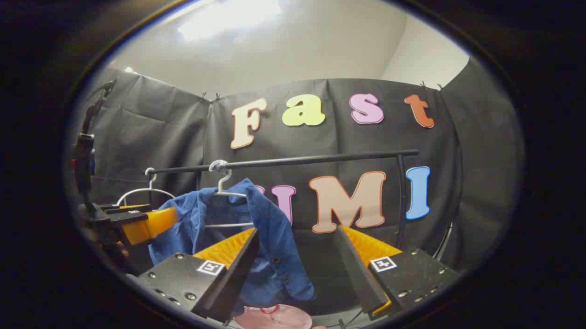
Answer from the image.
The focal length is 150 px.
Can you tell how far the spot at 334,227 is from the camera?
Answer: 58.0 centimeters
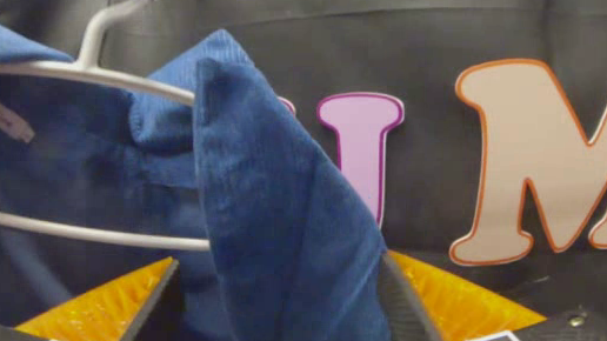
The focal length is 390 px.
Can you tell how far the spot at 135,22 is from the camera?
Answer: 65.6 centimeters
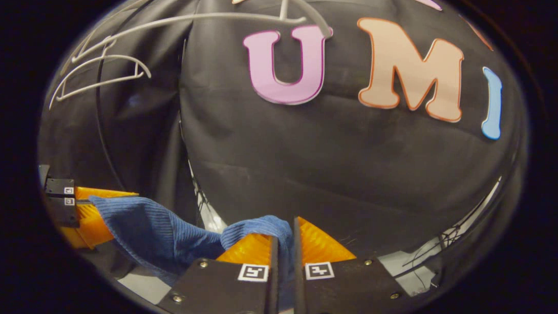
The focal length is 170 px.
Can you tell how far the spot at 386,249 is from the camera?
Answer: 52.1 centimeters
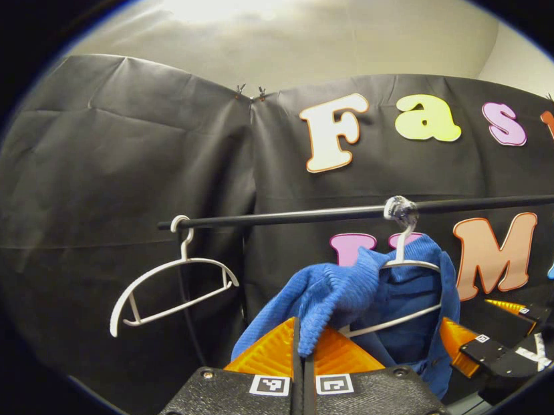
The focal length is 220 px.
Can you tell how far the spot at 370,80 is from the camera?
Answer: 68.2 centimeters
